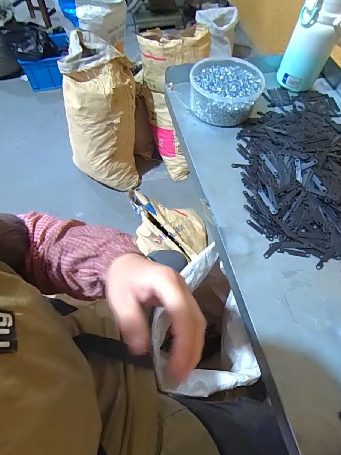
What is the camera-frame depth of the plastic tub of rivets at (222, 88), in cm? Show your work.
Opposite edges: (190, 87), (264, 87)
Physical size across the line of sight ≈ 16.2 cm
Apparent size = 264 − 190 = 74 px
Focal length ≈ 270 px
Distance = focal length × physical size / apparent size = 270 × 16.2 / 74 = 59.1 cm
